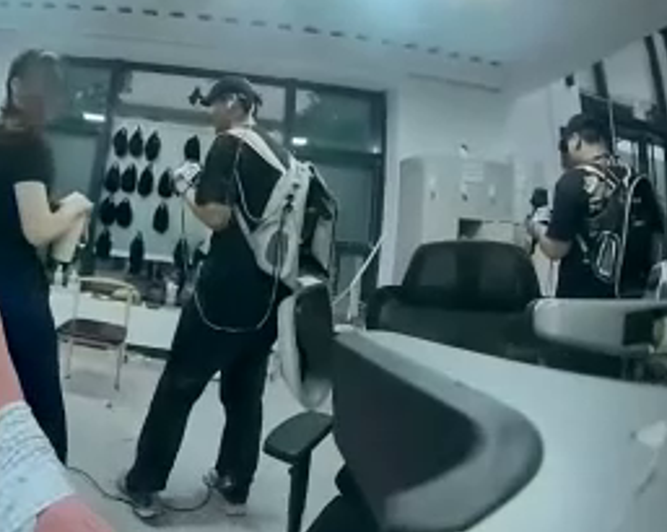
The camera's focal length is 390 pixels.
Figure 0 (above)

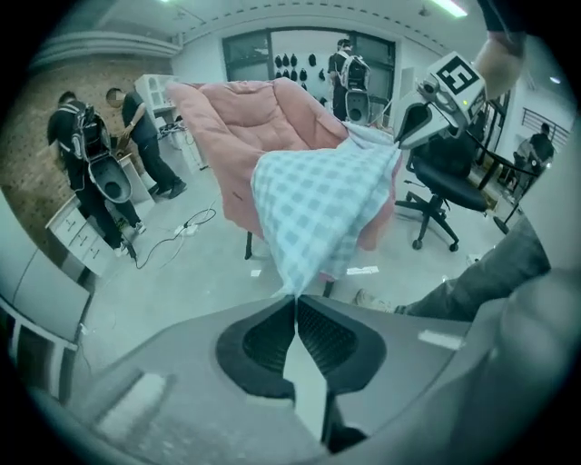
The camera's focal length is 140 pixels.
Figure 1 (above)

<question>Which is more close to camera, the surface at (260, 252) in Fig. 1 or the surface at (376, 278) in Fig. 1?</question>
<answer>the surface at (376, 278) in Fig. 1</answer>
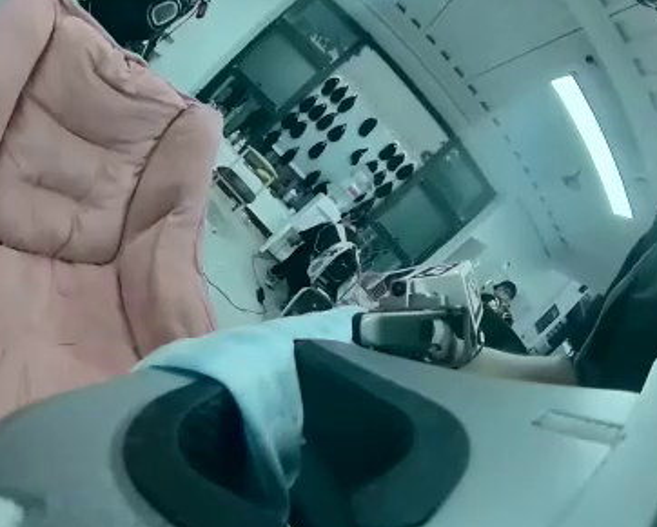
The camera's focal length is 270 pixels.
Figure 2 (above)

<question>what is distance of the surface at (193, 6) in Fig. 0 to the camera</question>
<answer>8.1 ft</answer>
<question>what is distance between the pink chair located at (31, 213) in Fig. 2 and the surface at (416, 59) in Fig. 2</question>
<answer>11.0 ft</answer>
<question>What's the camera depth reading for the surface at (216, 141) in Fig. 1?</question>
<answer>0.7 ft</answer>
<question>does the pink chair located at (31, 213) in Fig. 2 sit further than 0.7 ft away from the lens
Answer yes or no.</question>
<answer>yes</answer>
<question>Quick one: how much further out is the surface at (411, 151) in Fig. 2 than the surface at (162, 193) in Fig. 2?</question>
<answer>8.5 ft</answer>
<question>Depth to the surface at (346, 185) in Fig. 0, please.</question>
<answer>11.8 ft</answer>
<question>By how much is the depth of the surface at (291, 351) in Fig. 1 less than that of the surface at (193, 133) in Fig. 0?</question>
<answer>8.9 ft</answer>
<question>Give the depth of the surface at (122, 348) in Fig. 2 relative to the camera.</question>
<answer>1.5 ft</answer>
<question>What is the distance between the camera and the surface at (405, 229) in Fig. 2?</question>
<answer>11.4 ft</answer>
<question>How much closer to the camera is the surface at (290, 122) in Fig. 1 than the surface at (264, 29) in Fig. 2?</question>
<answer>6.0 ft</answer>
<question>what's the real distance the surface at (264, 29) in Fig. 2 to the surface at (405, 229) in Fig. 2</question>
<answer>9.9 ft</answer>
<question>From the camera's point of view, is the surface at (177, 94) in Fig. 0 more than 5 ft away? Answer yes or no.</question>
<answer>yes</answer>
